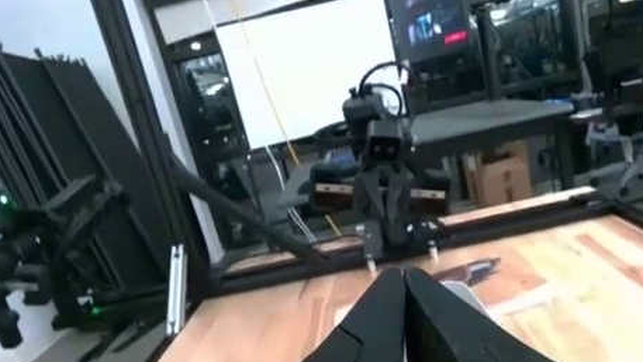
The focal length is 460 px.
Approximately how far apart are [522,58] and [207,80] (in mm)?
2412

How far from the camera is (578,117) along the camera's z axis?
7.154ft

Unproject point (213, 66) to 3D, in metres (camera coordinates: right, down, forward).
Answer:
(-0.799, -0.850, 3.600)

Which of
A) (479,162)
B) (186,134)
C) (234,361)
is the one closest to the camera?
(234,361)

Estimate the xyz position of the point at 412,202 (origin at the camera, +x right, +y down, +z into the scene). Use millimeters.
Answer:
(125, 29, 612)

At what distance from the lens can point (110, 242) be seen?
2.764 m

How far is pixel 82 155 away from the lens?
2.798 metres

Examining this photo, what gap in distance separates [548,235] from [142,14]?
3429mm

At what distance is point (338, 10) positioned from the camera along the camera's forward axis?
305.5 centimetres

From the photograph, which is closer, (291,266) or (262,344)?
(262,344)

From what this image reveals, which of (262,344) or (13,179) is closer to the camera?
(262,344)

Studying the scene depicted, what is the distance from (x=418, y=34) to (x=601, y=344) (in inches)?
44.89

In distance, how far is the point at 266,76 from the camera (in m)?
3.143

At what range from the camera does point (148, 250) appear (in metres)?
2.995

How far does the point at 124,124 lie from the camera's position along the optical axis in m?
3.169

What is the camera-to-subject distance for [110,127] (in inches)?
120.10

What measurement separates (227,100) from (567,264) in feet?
10.796

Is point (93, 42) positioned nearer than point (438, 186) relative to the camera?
No

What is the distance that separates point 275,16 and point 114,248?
174.7 centimetres

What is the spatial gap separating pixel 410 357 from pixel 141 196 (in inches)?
125.82

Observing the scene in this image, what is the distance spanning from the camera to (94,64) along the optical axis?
326.3 cm

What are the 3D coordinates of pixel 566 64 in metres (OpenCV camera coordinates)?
(1.880, -0.897, 3.406)

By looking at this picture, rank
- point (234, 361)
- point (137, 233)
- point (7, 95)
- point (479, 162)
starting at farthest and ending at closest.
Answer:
point (479, 162), point (137, 233), point (7, 95), point (234, 361)
